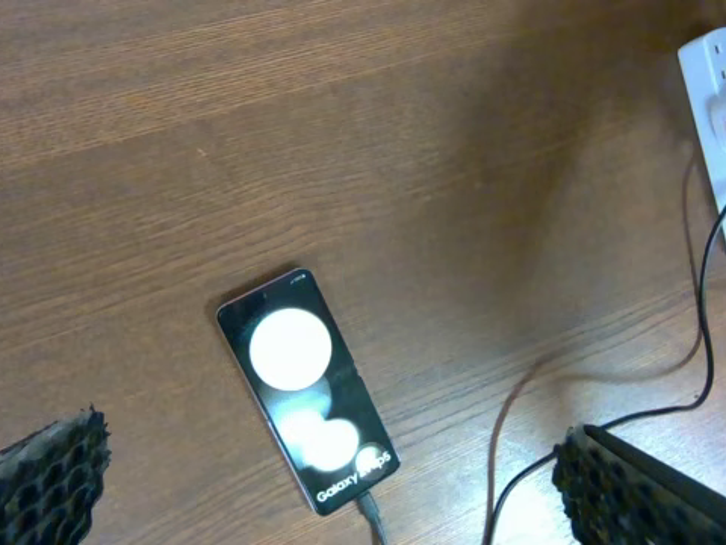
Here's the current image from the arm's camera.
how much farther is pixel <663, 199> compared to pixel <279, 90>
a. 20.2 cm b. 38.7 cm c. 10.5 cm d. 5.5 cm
c. 10.5 cm
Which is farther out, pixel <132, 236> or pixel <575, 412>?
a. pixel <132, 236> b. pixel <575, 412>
b. pixel <575, 412>
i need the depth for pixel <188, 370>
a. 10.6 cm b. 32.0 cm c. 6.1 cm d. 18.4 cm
b. 32.0 cm
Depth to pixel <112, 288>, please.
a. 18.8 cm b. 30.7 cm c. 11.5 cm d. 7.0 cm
b. 30.7 cm
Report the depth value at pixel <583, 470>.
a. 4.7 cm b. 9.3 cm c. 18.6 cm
b. 9.3 cm
